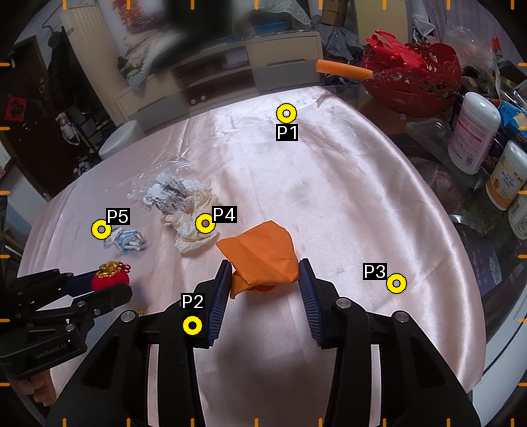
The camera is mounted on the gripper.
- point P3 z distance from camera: 12.1 cm
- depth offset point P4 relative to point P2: 11.6 cm
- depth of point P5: 23.1 cm
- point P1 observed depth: 29.1 cm
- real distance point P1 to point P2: 31.1 cm
